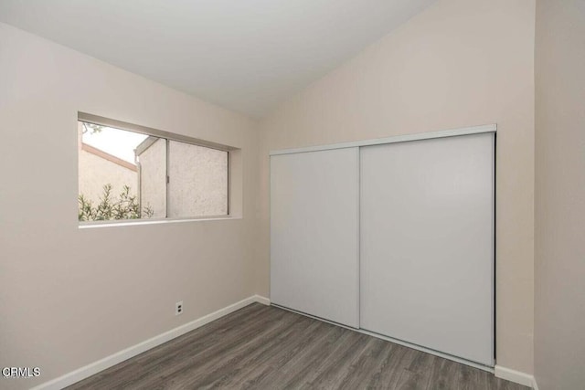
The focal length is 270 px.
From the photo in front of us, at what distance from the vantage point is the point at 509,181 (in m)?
2.09

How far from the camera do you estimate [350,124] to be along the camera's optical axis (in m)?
2.89

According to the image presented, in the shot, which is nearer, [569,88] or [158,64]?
[569,88]

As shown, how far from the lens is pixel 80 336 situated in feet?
6.64

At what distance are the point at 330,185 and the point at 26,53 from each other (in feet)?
8.52

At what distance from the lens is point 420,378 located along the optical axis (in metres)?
2.08

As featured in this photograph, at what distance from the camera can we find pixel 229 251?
3293 millimetres

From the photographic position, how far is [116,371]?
2.13 metres

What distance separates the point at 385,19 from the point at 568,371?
275cm

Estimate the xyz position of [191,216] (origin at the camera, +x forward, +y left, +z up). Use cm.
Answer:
(305, 112, -24)

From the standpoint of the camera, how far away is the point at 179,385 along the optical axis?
1.99m

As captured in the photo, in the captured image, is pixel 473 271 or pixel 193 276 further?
pixel 193 276

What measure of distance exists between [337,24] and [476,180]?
177cm

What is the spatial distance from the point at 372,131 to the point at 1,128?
2.80 m

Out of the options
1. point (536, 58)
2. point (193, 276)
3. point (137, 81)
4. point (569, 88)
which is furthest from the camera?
point (193, 276)

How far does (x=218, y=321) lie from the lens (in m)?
3.07

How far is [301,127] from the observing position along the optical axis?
10.7ft

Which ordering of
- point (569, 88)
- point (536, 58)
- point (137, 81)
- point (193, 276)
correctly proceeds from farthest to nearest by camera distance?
1. point (193, 276)
2. point (137, 81)
3. point (536, 58)
4. point (569, 88)

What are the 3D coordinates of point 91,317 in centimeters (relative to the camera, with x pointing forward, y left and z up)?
(209, 153, -93)

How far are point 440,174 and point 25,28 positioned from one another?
10.4 ft

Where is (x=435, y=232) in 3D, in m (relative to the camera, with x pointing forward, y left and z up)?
(2.40, -1.25, -0.33)

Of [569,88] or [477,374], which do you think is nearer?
[569,88]

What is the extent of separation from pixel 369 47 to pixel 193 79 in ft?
5.84
